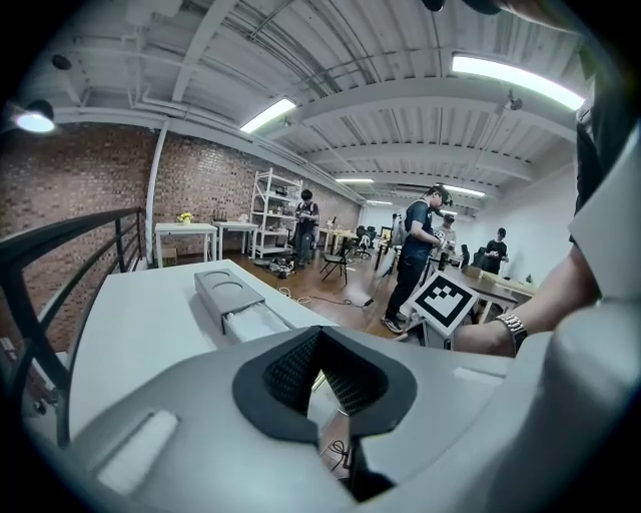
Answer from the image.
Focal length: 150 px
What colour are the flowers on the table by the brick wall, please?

The flowers are yellow.

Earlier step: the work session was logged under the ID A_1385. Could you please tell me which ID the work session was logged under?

A_1385

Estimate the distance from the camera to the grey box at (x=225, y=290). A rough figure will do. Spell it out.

Thirty-three centimetres

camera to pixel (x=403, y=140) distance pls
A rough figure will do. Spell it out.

Two hundred thirty centimetres

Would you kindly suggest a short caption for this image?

Gripper's view of a busy workshop

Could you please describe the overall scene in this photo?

This is a wide, fisheye view of an indoor workspace with brick along one side, a wooden floor and a pale beamed ceiling with bright lights. Several people are standing around the room among tables, shelving and equipment. In the foreground are a gripper with dark, textured jaws, a white tabletop and a person's arm.

